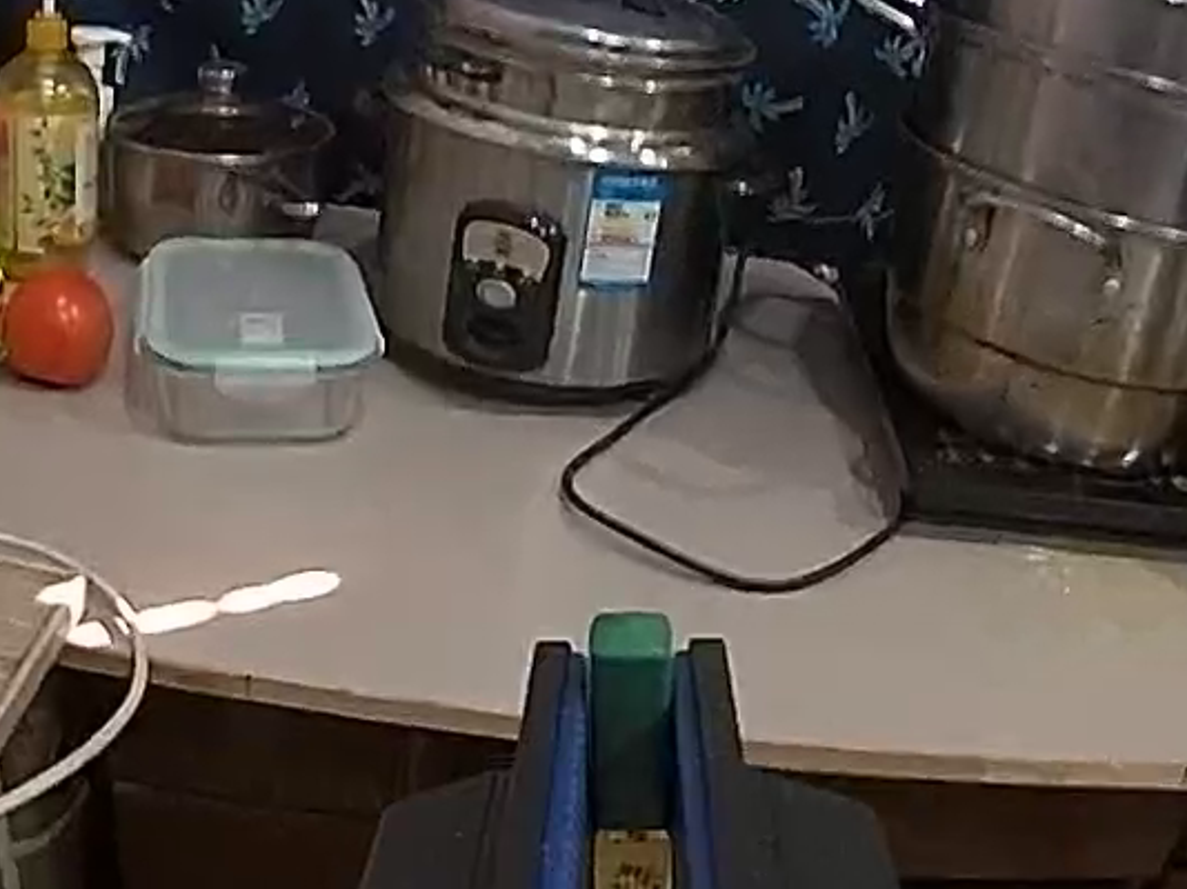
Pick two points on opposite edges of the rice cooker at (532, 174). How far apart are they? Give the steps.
Actual size ≈ 22.8 cm
Edges: (388, 152), (733, 207)
Apparent size = √((733 - 388)² + (207 - 152)²) = 349 px
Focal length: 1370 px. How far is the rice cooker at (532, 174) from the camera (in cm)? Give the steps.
Distance = focal length · actual size / apparent size = 1370 · 22.8 / 349 = 89.5 cm
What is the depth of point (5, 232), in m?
0.919
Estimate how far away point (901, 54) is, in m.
1.110
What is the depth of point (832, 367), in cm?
103.5
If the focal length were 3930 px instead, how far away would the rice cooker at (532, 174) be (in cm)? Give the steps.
Distance = focal length · actual size / apparent size = 3930 · 22.8 / 349 = 256.7 cm
